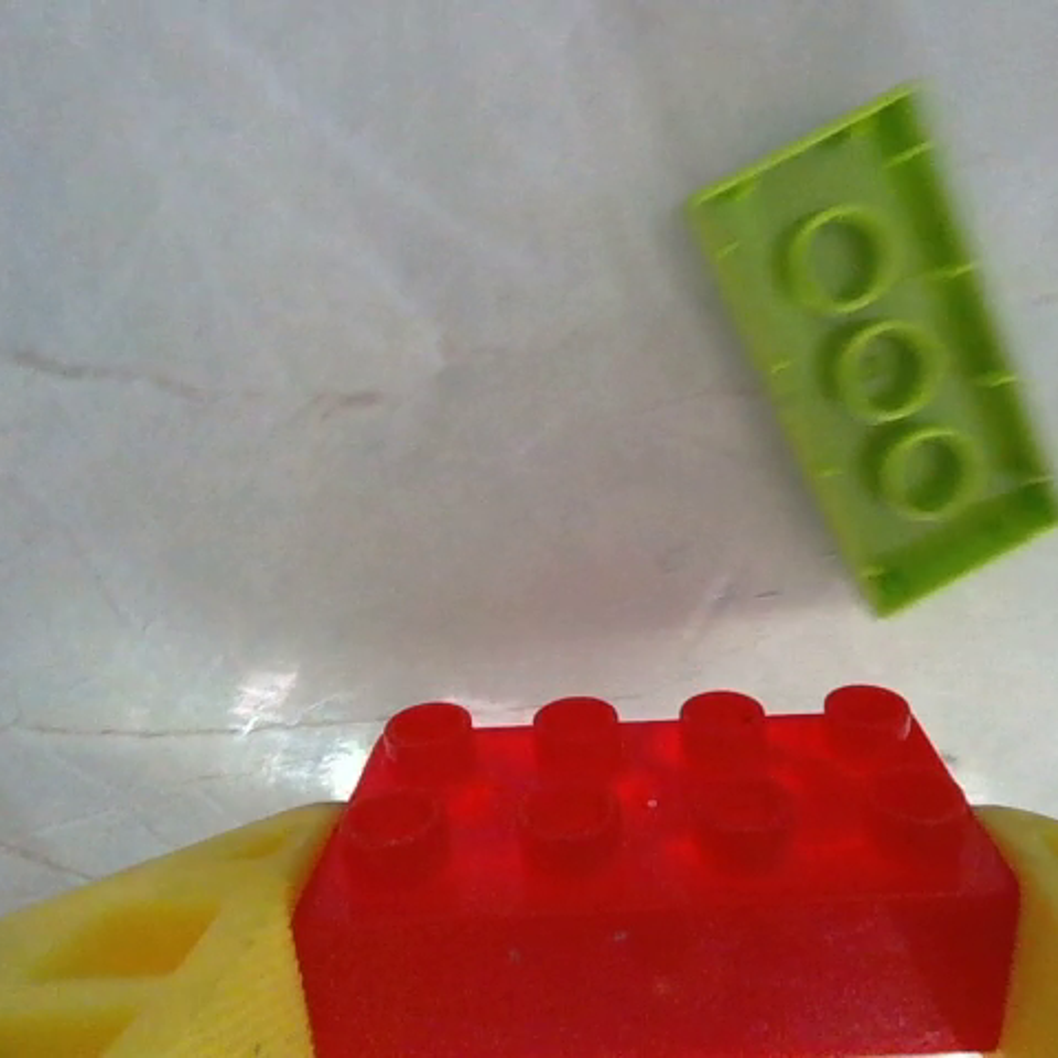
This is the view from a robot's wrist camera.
A gripper starting at the camera moves straight at a fixed speed. Which of the red lego @ [732, 880] or the green brick @ [834, 241] takes less time to reach?
the red lego
Sharing only one half of the picture, left or right, which half would mostly leave out the green brick @ [834, 241]?
left
